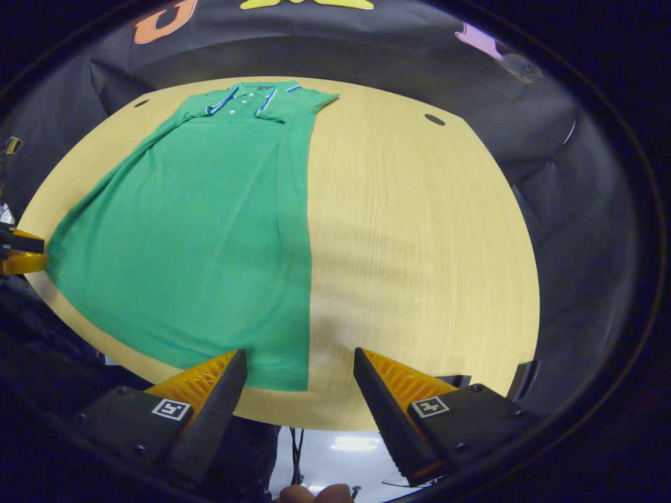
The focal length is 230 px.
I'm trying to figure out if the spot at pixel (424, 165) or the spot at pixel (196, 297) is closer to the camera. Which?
spot at pixel (196, 297)
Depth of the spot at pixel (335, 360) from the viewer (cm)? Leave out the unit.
15
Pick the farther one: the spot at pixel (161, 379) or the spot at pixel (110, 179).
spot at pixel (110, 179)
